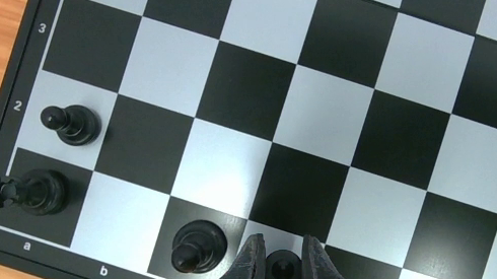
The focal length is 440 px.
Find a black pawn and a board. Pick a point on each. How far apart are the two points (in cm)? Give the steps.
Black pawn: at (72, 120), depth ≈ 15.9 cm
Board: at (427, 105), depth ≈ 17.1 cm
Offset across the image ≈ 13.3 cm
Depth offset = 17.1 − 15.9 = 1.2 cm
Straight-line distance = √(offset across the image² + depth offset²) = √(13.3² + 1.2²) = 13.4 cm
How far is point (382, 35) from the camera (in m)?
0.170
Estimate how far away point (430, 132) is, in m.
0.171
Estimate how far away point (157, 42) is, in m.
0.170
